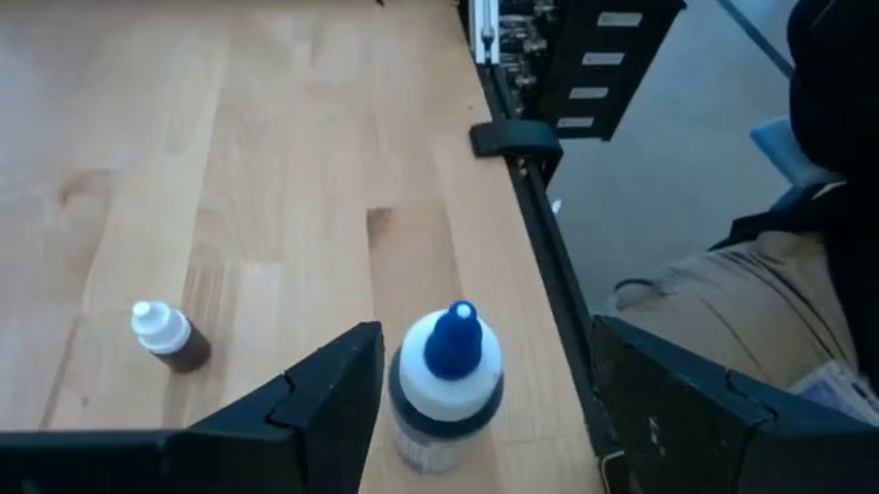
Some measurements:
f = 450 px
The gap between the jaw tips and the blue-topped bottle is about 0.5 inches.
